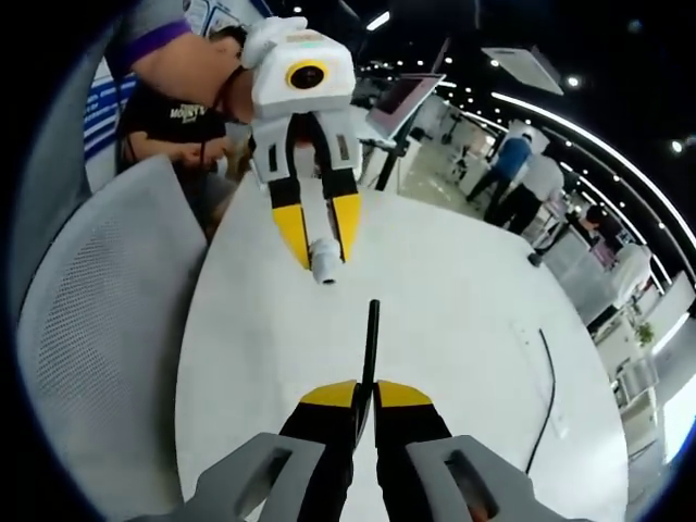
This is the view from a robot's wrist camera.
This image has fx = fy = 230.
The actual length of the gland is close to 32 millimeters.
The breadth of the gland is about 20 millimeters.
